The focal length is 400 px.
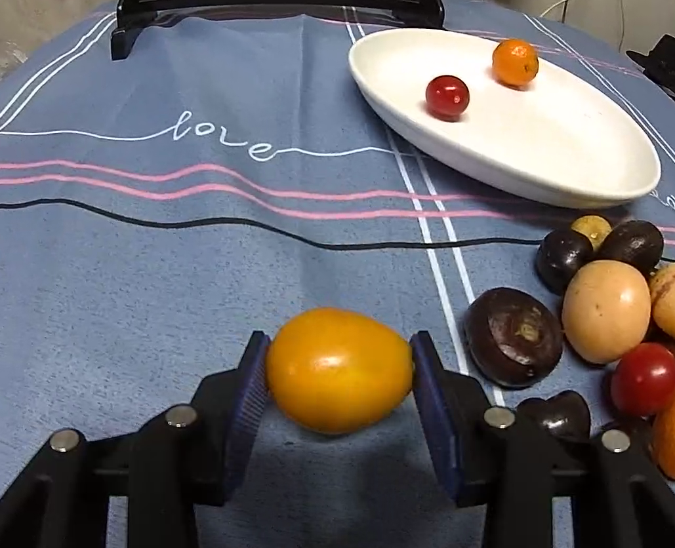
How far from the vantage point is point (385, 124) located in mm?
251

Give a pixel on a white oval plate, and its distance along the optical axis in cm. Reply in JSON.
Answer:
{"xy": [567, 168], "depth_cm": 24.4}

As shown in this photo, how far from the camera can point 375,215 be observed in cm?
19.7

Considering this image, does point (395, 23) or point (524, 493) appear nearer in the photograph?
point (524, 493)

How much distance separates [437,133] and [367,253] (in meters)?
0.072

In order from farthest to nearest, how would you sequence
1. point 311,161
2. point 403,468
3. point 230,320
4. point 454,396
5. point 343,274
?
point 311,161, point 343,274, point 230,320, point 403,468, point 454,396

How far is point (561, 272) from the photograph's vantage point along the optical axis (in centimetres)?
17.3

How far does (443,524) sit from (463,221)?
146mm

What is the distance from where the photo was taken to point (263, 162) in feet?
0.696

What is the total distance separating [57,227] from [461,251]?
0.200 metres

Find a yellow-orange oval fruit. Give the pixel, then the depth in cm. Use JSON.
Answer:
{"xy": [338, 371], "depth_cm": 10.3}

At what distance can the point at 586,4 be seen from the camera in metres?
0.866

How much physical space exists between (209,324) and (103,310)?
46mm

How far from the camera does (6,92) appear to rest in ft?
0.765

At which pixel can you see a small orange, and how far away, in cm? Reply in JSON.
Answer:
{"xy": [515, 63], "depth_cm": 29.8}

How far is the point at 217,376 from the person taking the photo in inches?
3.88

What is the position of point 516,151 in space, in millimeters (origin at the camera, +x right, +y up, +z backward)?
(124, 82, -248)

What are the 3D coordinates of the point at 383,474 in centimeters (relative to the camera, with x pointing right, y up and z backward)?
(1.5, -6.7, -12.1)

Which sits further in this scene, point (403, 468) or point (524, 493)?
point (403, 468)

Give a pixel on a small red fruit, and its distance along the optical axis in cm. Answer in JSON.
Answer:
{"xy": [448, 97], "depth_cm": 24.3}

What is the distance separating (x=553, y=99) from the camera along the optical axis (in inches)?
12.57
